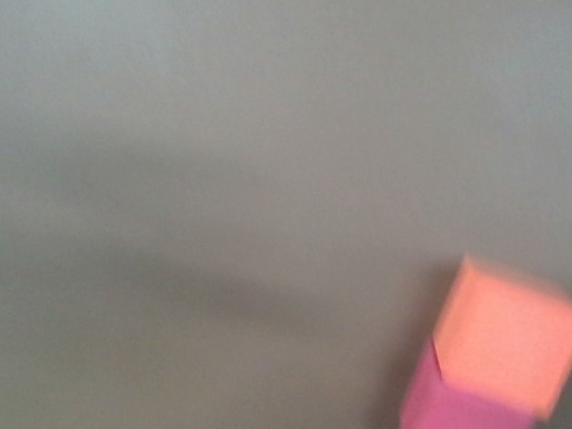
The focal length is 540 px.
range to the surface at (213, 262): 37.1 centimeters
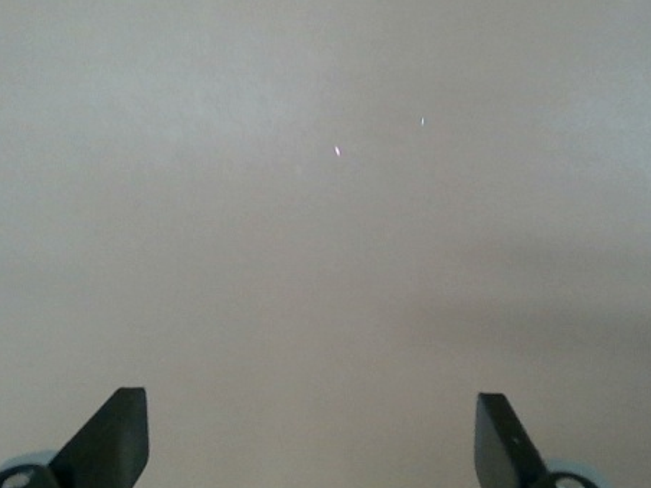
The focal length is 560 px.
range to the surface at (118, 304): 66.9 centimeters
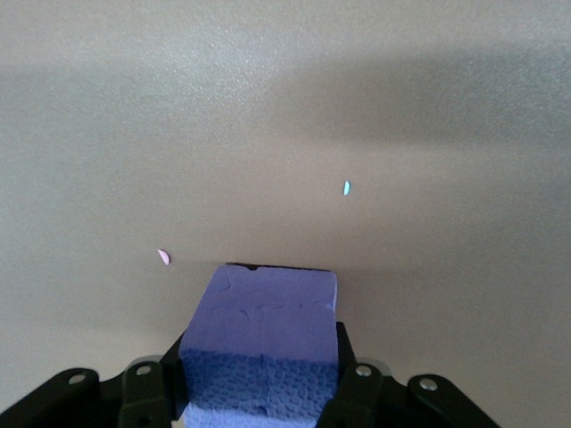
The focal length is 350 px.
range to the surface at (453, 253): 15.4 centimeters
